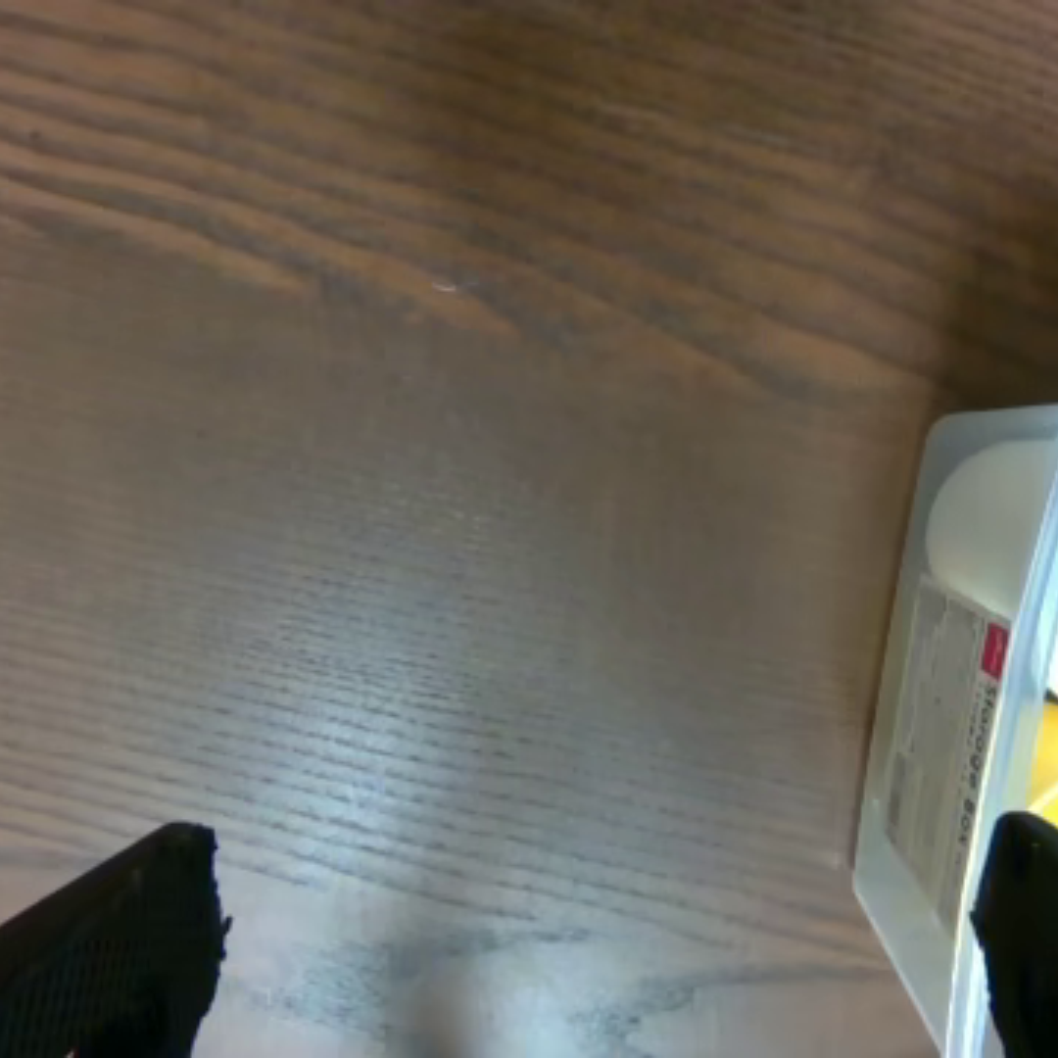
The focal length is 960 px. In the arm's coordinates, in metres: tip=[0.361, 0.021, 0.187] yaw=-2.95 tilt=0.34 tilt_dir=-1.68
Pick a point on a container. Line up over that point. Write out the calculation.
Container: pixel (918, 771)
Spot straight below the gripper: (508, 558)
Error right in the picture ≈ 0.111 m
Error up in the picture ≈ -0.052 m
Picture right, in the arm's axes = (cos(yaw), sin(yaw)) = (cos(-2.95), sin(-2.95)) = (-0.982, -0.190)
Picture up, in the arm's axes = (-sin(yaw), cos(yaw)) = (0.190, -0.982)
Move = error right × picture right + error up × picture up = 0.111 × (-0.982, -0.190) + (-0.052) × (0.190, -0.982) = (-0.119, 0.030) m
Target = tip + move = (0.361, 0.021) + (-0.119, 0.030) = (0.242, 0.051) m
Distance to move = √((-0.119)² + 0.030²) = 0.123 m
Lined up to begin with (within 0.02 m)? 0.123 ≥ 0.02, so no
